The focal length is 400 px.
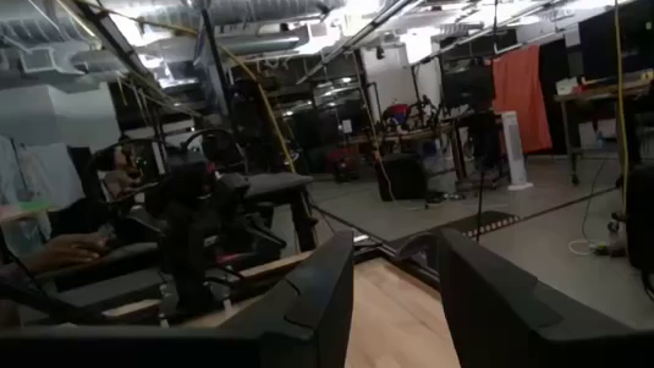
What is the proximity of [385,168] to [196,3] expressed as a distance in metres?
2.68

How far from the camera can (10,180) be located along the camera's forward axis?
2.97m

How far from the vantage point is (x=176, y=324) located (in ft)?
2.27

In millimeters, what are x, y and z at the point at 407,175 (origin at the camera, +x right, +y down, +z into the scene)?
(962, -102, 4714)

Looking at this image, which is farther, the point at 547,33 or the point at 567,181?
the point at 547,33

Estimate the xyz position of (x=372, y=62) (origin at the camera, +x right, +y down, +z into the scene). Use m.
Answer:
(0.616, -1.630, 5.358)

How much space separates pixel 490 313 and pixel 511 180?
4762mm

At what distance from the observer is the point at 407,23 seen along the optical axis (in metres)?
5.30

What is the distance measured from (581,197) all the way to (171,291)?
12.523 feet

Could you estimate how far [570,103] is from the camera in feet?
13.30

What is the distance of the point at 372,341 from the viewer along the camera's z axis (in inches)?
20.17

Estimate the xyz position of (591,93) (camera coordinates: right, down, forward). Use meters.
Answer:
(2.353, -0.806, 3.394)

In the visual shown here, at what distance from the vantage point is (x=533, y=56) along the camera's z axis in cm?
410.9

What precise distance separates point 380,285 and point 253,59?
14.929 feet

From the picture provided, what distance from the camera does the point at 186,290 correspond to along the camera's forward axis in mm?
708

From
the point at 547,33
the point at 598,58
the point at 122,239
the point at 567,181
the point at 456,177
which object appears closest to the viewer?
the point at 122,239

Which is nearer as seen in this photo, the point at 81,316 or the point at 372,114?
the point at 81,316

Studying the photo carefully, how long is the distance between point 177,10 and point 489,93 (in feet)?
10.70

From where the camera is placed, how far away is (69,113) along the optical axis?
135.27 inches

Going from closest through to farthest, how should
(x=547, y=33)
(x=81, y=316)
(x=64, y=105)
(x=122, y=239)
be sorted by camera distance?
1. (x=81, y=316)
2. (x=122, y=239)
3. (x=64, y=105)
4. (x=547, y=33)

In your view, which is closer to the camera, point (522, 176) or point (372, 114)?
point (522, 176)

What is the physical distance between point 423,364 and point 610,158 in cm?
520.0

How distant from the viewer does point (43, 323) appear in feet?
2.26
